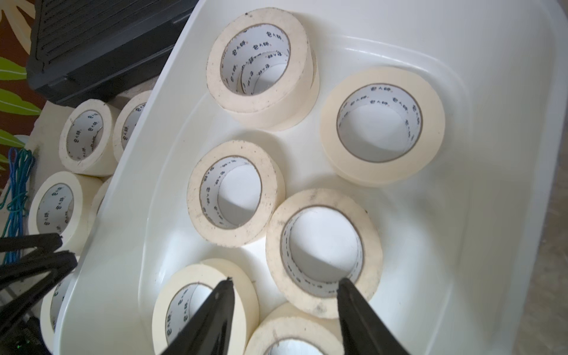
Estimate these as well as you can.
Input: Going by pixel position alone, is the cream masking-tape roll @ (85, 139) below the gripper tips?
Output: No.
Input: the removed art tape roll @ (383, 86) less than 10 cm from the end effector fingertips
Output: no
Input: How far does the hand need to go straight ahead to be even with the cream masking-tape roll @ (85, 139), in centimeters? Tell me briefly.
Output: Around 27.7 cm to go.
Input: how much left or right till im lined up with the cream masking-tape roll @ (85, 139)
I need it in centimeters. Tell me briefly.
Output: That's 35.1 cm to the left.
